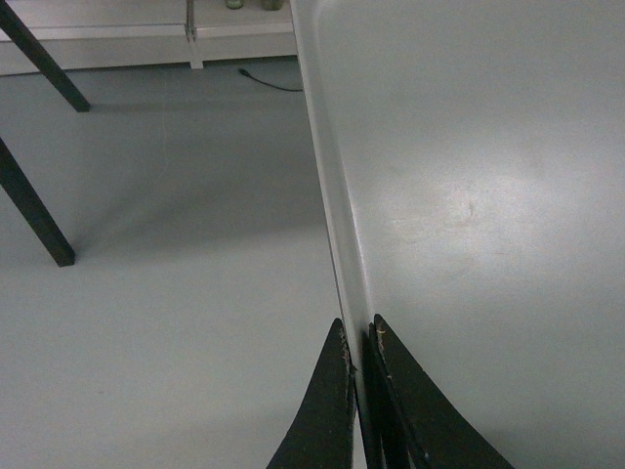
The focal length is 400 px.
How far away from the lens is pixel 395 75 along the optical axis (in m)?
0.132

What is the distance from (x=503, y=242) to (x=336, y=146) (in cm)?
5.8

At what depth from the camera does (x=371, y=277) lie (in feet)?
0.341

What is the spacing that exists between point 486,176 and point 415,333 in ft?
0.167

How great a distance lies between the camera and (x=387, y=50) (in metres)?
0.137

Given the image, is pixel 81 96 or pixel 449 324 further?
pixel 81 96

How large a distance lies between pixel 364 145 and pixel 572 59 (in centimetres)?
8.2

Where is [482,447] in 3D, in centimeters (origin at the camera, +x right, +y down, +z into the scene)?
(2.6, 3.2, 6.1)

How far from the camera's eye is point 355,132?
125mm

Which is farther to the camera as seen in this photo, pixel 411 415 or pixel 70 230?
pixel 70 230

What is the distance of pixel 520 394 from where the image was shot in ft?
0.341

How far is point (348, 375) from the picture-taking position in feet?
0.249

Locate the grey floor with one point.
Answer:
(166, 293)

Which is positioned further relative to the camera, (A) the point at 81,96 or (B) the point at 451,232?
(A) the point at 81,96

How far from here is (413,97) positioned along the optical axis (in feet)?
0.420

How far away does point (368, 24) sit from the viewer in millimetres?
141

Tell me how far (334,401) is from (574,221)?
0.307ft

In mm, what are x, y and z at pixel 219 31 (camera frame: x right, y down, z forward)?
(-315, -670, 1259)
